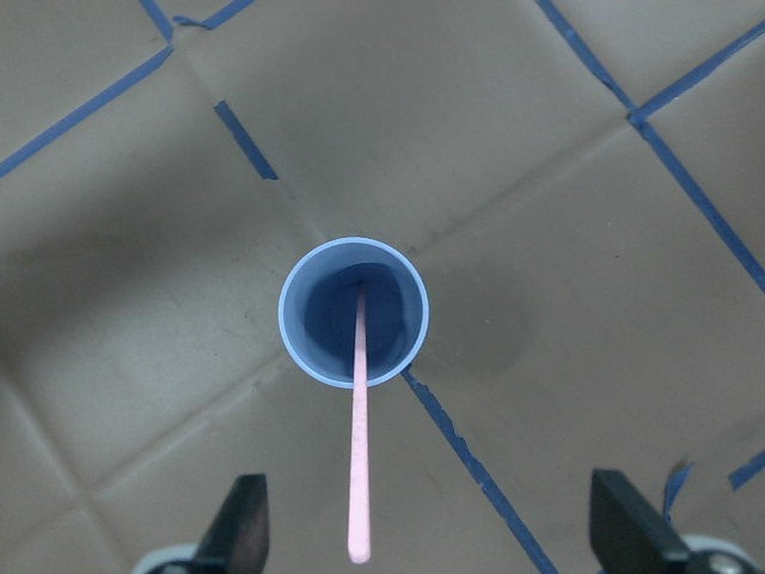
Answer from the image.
How far ahead along the tool axis is the pink chopstick from the TCP? Report lengths in inches. Reply in plain English.
=> 1.4 inches in the pointing direction.
In which direction and by how much should the end effector translate sideways to align with the pink chopstick? Report lengths in inches. Reply in plain English.
=> 0.8 inches to the left to line up with the pink chopstick.
I'd like to know the vertical offset, gripper frame, from my fingers' line to the pink chopstick. Report lengths in inches. Reply in plain English.
=> Looks like 1.5 inches down.
